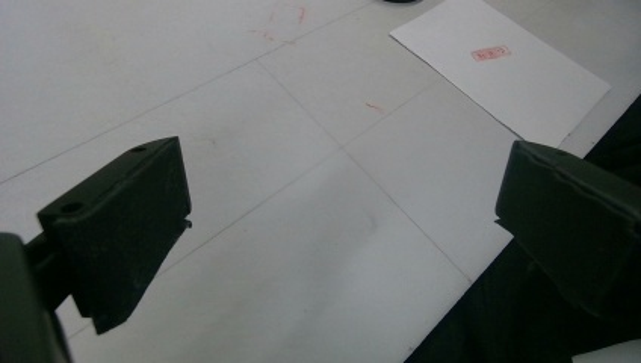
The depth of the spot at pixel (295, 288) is 16.5 cm.
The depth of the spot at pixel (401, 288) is 17.2 cm.
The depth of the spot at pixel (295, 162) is 19.8 cm.
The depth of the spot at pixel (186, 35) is 23.4 cm.
